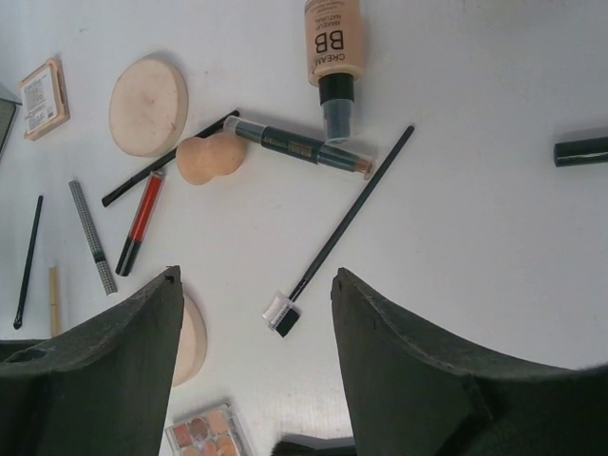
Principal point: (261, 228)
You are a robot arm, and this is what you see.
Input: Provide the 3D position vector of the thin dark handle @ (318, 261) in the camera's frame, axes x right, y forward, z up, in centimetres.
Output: (4.1, 29.6, -2.4)
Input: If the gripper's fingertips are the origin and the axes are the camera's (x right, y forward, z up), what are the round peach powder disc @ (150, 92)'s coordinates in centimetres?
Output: (-9.9, 21.8, 13.9)
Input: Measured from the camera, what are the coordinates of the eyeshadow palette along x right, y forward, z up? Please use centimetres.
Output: (-4.6, 34.3, -17.5)
